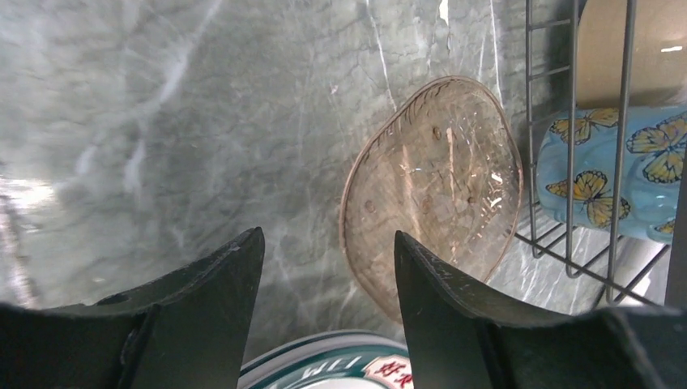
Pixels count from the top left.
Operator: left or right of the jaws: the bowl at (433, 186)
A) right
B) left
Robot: A
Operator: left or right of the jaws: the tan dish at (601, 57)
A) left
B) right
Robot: B
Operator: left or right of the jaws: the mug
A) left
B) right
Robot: B
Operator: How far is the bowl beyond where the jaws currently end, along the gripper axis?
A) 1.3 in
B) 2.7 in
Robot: B
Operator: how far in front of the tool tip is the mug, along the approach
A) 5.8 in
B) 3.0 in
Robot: B
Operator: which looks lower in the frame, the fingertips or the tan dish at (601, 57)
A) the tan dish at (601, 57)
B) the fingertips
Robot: B
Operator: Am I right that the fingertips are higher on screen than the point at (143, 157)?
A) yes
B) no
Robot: B
